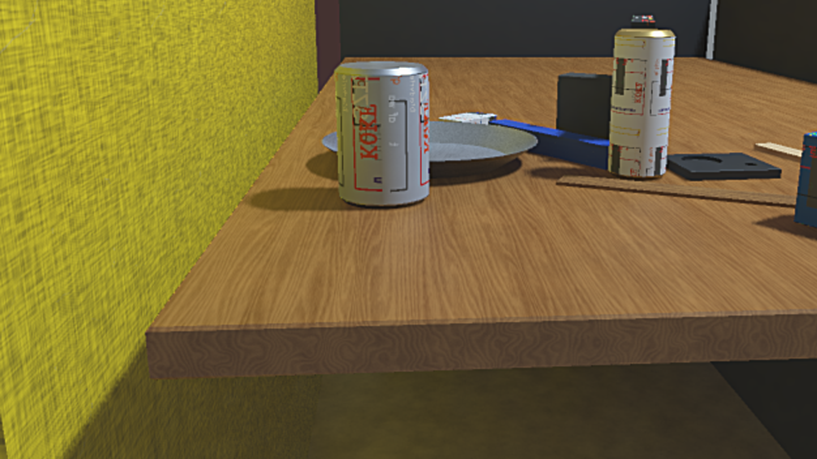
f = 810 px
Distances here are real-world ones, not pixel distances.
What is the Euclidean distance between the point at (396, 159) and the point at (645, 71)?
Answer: 24.3 cm
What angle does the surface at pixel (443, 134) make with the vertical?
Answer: 57°
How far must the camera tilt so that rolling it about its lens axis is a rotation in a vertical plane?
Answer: 17°
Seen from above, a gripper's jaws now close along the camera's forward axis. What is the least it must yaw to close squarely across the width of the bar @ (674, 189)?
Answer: 26°
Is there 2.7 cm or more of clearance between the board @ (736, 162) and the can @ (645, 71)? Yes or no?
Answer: no
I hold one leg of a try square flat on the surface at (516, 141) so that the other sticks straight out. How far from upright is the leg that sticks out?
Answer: 35°
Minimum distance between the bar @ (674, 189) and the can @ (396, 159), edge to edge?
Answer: 12.0 cm
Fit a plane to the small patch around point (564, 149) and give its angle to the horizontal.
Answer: 90°
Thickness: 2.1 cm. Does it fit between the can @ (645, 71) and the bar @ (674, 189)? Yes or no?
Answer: no
